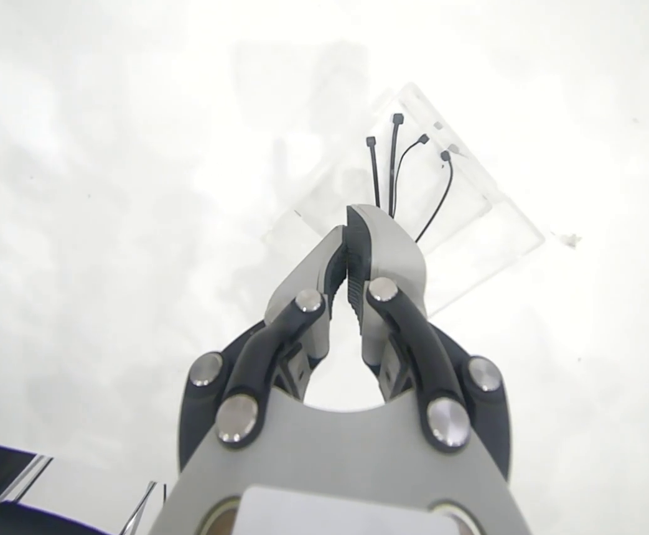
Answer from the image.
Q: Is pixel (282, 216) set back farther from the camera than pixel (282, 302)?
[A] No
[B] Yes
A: [B] Yes
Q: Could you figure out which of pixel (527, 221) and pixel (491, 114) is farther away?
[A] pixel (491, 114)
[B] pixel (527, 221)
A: [B] pixel (527, 221)
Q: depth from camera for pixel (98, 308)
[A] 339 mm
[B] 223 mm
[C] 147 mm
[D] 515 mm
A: [B] 223 mm
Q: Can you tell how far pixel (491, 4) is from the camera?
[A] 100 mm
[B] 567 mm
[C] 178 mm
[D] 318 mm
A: [A] 100 mm
